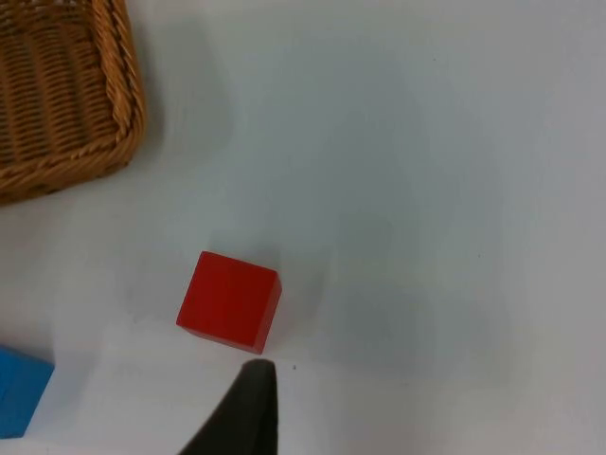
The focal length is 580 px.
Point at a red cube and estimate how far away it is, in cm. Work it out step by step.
Location: (227, 301)
Endpoints: (217, 342), (244, 262)
Size in the image = √((244 − 217)² + (342 − 262)²) = 84 px
True size ≈ 5.1 cm
Distance from the camera = focal length × true size ÷ size in the image = 580 × 5.1 ÷ 84 = 35.2 cm
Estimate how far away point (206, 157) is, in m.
0.431
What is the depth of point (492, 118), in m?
0.436
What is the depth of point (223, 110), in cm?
44.3
